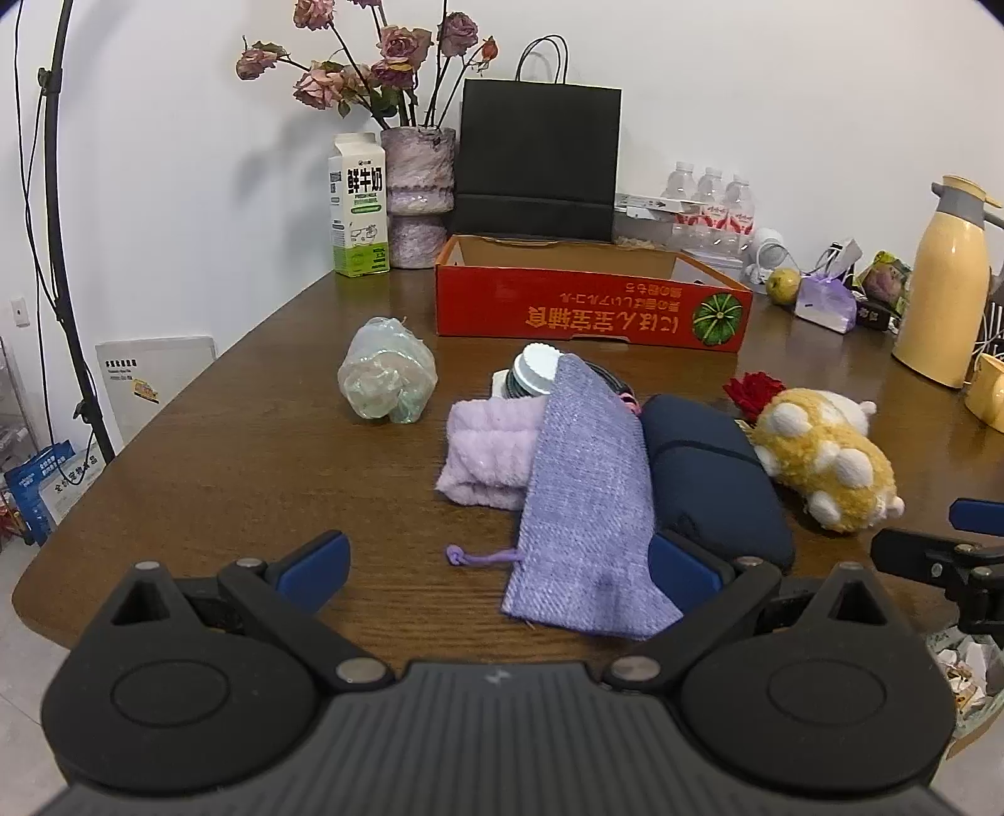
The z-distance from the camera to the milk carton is 64.9 cm.
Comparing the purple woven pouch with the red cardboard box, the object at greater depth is the red cardboard box.
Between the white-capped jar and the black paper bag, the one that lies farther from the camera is the black paper bag.
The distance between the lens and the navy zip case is 20.8 cm.
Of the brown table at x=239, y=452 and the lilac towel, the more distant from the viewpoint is the brown table.
